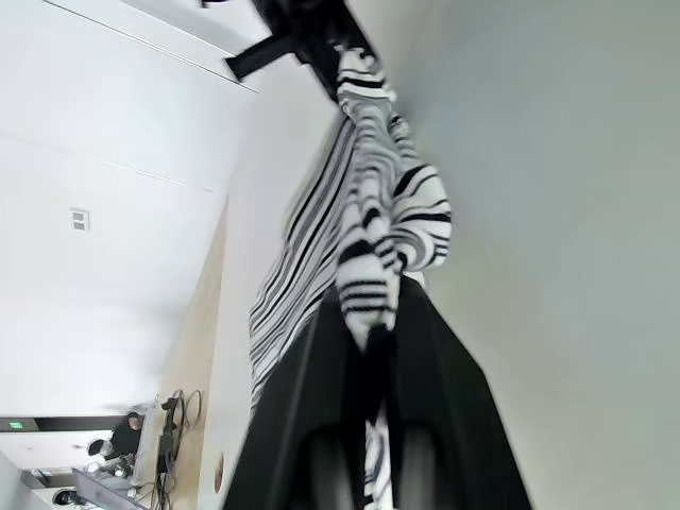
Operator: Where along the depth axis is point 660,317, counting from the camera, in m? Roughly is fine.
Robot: 0.10 m
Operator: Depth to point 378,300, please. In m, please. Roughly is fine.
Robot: 0.07 m
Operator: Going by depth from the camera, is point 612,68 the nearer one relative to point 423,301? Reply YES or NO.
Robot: NO
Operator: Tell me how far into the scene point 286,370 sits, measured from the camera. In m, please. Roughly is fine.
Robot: 0.06 m
